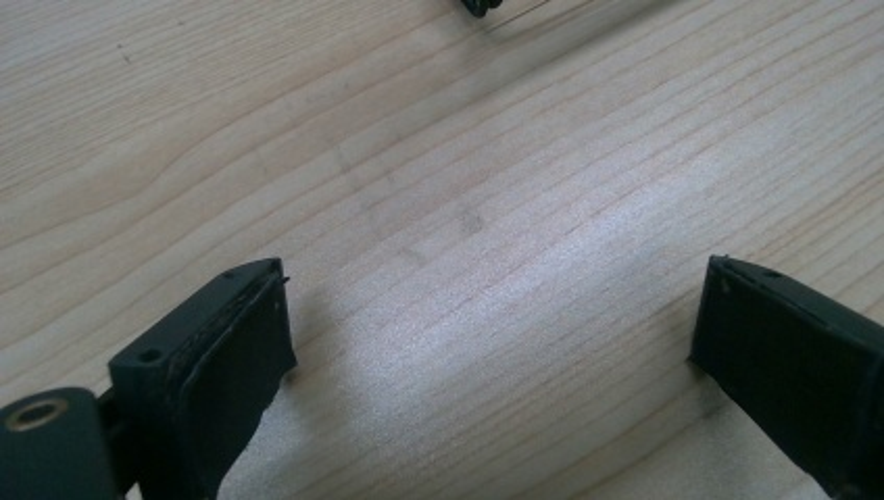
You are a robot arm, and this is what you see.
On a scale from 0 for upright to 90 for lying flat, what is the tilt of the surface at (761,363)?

Approximately 11°

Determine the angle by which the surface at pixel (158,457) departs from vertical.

Approximately 56°

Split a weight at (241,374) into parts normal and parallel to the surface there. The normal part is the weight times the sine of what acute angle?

Approximately 1°

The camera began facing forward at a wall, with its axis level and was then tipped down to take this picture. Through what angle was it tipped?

Approximately 71°

